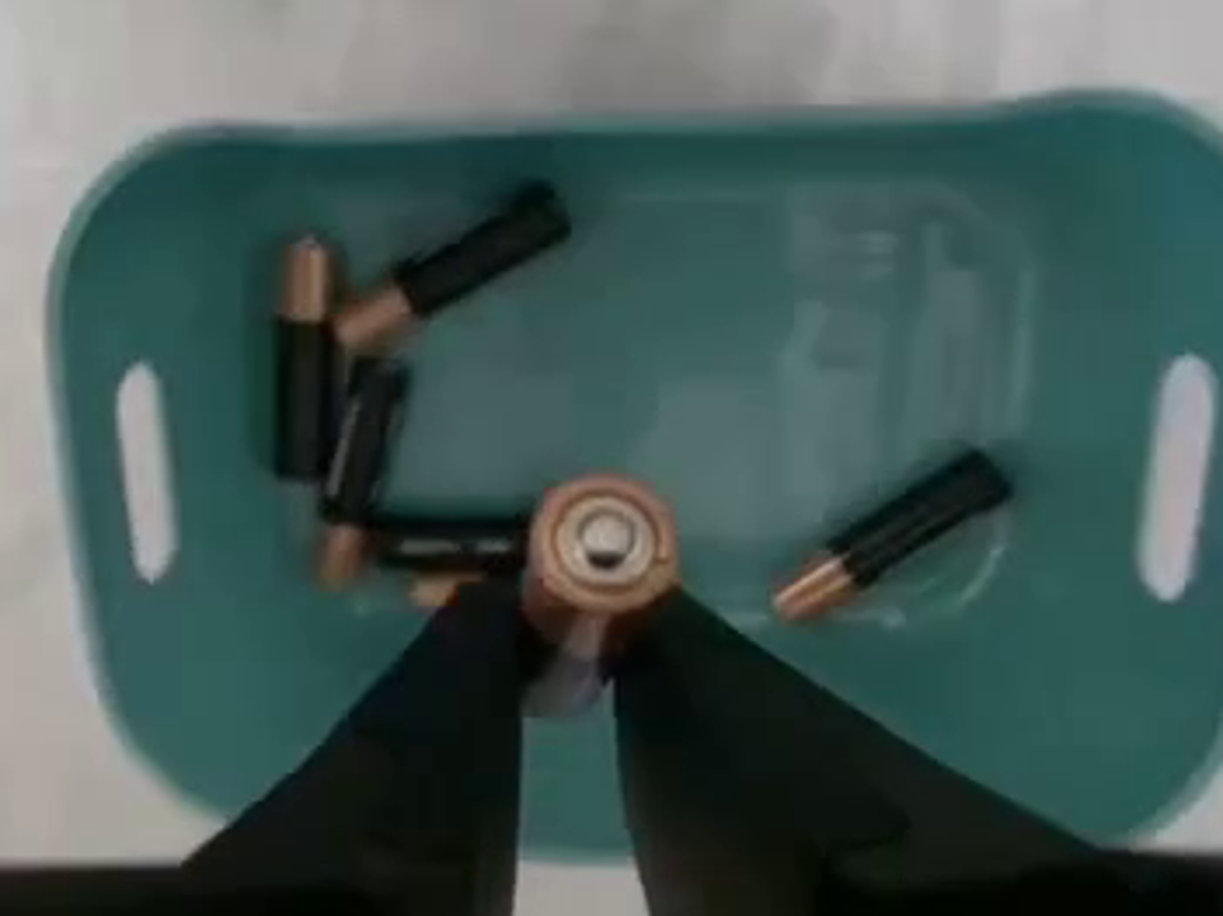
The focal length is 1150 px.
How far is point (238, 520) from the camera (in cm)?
20.8
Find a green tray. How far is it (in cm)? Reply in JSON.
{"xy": [851, 294], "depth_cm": 19.4}
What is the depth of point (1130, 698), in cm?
16.3
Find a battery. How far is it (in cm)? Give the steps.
Position in the image: (959, 492)
Edge pixels: (773, 608), (1001, 467)
Span in the image = √((1001 - 773)² + (608 - 467)²) = 268 px
True span ≈ 4.5 cm
Depth = focal length × true span / span in the image = 1150 × 4.5 / 268 = 19.3 cm
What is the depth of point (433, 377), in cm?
21.1
